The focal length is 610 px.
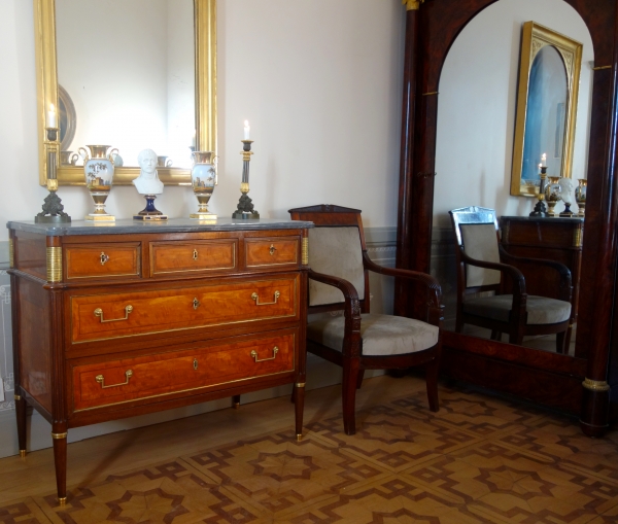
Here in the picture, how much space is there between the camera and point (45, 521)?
1761 millimetres

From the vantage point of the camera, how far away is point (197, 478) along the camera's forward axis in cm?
204

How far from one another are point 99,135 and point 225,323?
85 cm

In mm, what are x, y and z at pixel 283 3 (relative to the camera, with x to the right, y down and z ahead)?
(-113, -1157, 2746)

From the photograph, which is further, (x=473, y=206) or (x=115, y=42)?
(x=473, y=206)

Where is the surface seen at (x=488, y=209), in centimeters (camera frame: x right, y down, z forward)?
(84, -25, 288)

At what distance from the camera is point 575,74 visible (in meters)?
2.51

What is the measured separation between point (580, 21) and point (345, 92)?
1079 millimetres

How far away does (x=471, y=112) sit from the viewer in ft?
9.73

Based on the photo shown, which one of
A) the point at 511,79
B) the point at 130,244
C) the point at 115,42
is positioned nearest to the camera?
the point at 130,244

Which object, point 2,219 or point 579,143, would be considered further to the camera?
point 579,143

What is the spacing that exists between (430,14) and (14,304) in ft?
7.59

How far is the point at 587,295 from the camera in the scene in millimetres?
2488

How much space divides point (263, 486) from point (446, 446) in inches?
29.7

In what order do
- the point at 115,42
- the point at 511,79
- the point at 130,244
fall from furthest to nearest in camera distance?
the point at 511,79, the point at 115,42, the point at 130,244

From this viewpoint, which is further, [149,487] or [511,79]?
[511,79]

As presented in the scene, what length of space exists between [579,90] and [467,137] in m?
0.59

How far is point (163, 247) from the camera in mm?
1957

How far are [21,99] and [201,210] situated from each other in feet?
2.41

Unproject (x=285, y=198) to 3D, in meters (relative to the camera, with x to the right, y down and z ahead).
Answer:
(-0.11, -0.30, 2.84)

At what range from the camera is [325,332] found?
2.53m

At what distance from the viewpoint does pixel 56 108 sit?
7.03 ft

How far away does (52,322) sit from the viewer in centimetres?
177
